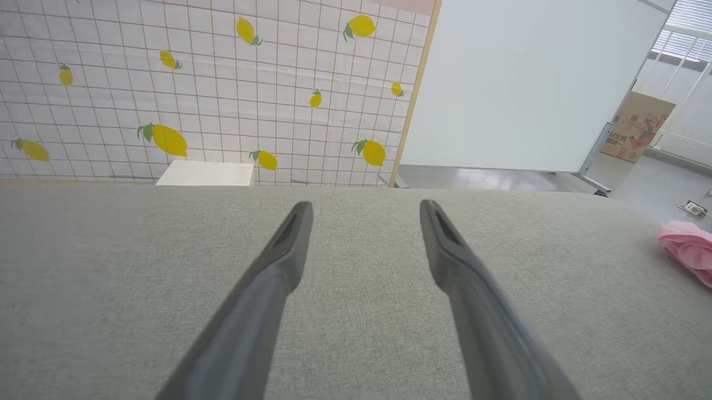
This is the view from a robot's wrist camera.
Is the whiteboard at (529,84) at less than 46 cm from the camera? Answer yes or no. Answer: No.
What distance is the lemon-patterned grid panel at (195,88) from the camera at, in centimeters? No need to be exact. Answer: Maybe 67 cm.
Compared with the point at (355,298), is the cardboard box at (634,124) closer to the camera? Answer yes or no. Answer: No.
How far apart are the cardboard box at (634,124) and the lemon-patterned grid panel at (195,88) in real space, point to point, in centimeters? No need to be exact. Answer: 263 cm or so.
